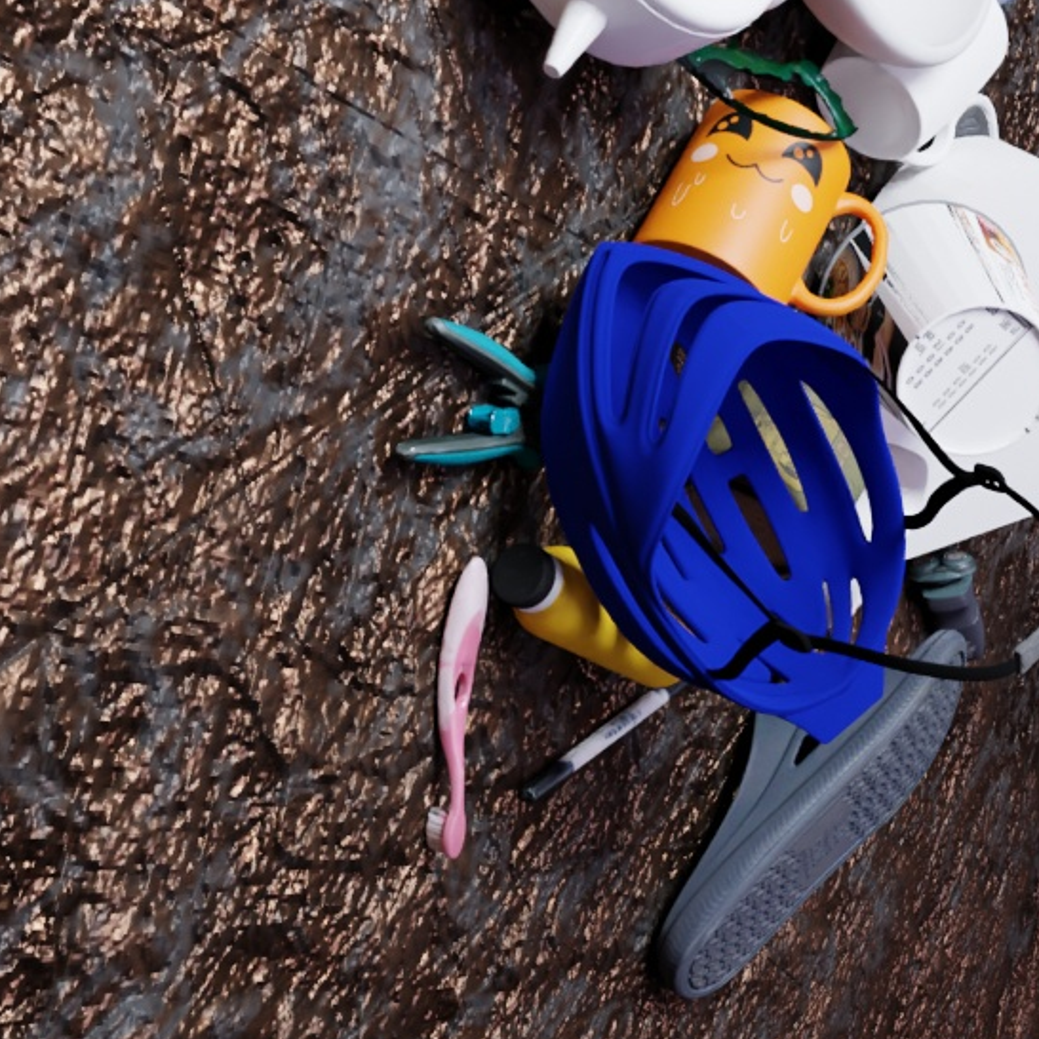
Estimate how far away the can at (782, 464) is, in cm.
90.4
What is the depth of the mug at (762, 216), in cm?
83.6
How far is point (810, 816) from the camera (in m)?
0.997
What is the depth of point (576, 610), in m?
0.799
